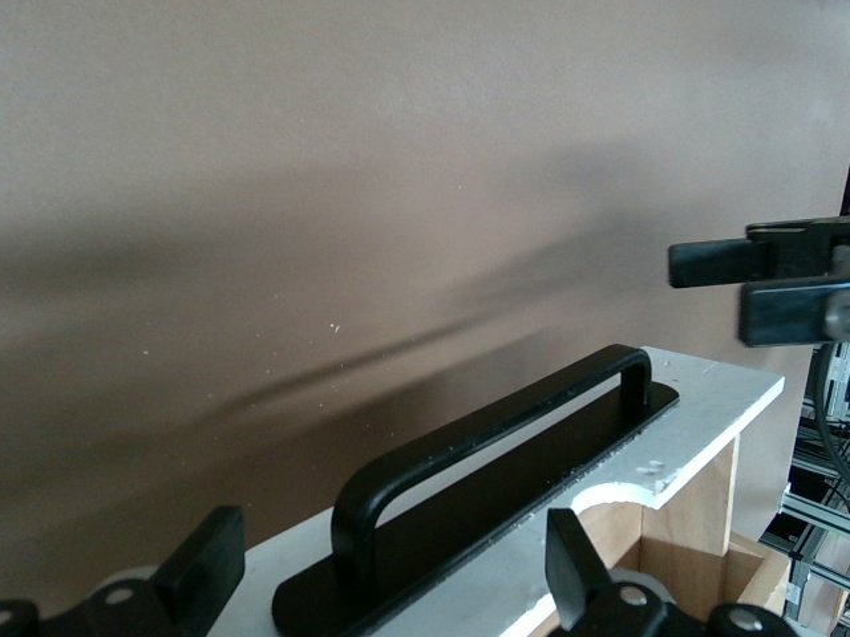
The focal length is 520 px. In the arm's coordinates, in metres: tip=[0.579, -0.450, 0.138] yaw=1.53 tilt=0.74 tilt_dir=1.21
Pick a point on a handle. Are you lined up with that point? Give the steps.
Handle: at (408, 465)
Where the gripper would land if it went straight down: (226, 384)
Offset right in the image ≈ 0.004 m
Offset up in the image ≈ 0.018 m (measured parallel to the ground, though from here the point appears below the landing spot)
Image right, in the arm's axes = (cos(yaw), sin(yaw)) = (cos(1.53), sin(1.53)) = (0.041, 0.999)
Image up, in the arm's axes = (-sin(yaw), cos(yaw)) = (-0.999, 0.041)
Move = offset right * image right + offset up * image up = 0.004 * (0.041, 0.999) + 0.018 * (-0.999, 0.041) = (-0.018, 0.005) m
New position = tip + move = (0.579, -0.450) + (-0.018, 0.005) = (0.561, -0.445) m
Length of the move = sqrt((-0.018)^2 + 0.005^2) = 0.019 m
Lined up (within 0.02 m)? 0.019 < 0.02, so yes
